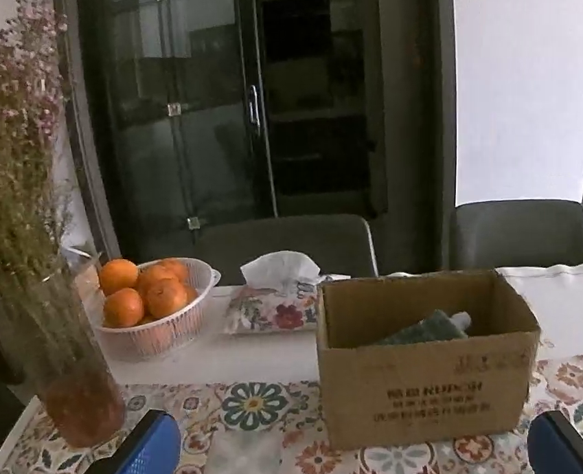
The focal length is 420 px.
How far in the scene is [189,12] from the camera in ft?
4.907

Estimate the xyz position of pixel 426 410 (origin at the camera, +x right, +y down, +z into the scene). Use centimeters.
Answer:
(14.1, 18.3, 40.5)

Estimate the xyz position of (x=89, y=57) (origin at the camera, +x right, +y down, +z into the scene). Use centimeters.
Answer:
(-90.1, -80.3, 158.9)

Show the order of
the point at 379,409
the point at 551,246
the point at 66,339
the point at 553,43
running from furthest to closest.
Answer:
1. the point at 553,43
2. the point at 551,246
3. the point at 66,339
4. the point at 379,409

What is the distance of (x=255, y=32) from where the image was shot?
1494mm

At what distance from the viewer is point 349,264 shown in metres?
0.832

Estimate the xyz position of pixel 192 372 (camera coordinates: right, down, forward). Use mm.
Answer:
(-157, 204, 618)

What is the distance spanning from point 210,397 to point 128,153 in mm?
1460

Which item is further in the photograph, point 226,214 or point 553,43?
point 226,214

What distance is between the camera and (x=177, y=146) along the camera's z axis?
171.9 centimetres

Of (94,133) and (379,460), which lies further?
(94,133)

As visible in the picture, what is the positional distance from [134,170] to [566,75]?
1.829m

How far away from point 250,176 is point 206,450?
136.8 centimetres

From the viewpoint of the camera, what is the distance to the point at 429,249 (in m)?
1.850

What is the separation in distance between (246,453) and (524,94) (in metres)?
1.535

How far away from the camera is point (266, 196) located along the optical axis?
68.84 inches

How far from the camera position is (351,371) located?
393 millimetres

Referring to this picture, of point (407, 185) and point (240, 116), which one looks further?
point (407, 185)

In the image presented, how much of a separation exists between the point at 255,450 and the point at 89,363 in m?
0.244

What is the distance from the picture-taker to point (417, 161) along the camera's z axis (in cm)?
174.4

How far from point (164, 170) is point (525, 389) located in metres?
1.661

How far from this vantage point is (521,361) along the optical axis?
0.371 m

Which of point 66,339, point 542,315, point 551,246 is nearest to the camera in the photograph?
point 66,339
